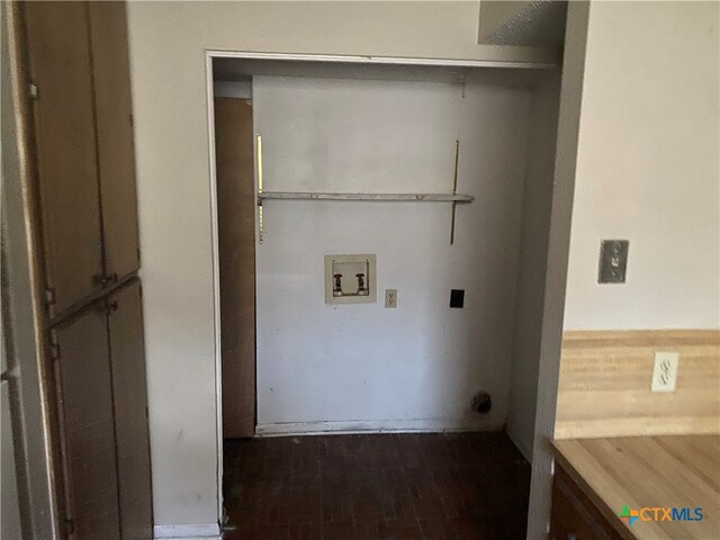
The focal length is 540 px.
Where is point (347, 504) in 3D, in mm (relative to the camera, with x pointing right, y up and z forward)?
(-63, -1140, 2602)

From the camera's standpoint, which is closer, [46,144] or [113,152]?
[46,144]

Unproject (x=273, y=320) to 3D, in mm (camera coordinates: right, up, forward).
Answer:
(-505, -294, 3139)

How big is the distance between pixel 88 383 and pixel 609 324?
4.91 feet

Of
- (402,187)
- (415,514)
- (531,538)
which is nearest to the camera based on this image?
(531,538)

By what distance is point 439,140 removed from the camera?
304 cm

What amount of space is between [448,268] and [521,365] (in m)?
0.71

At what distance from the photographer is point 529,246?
9.94 ft

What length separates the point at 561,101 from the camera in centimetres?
151

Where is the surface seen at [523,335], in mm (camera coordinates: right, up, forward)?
(947, -381, 3098)

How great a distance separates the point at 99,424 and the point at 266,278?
152cm

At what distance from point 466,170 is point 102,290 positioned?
2.11 m

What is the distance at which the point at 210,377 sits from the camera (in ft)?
7.24

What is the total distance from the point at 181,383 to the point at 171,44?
1318mm

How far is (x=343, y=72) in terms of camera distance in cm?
264

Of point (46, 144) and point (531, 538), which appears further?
point (531, 538)

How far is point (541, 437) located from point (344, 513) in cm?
131

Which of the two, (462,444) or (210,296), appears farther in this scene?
(462,444)

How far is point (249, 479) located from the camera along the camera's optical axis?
9.20 ft

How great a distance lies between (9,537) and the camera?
124 cm

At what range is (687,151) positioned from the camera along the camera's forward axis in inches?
56.9

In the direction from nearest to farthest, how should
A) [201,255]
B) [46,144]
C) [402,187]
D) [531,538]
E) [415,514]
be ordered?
[46,144]
[531,538]
[201,255]
[415,514]
[402,187]

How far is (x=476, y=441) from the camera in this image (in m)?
3.26
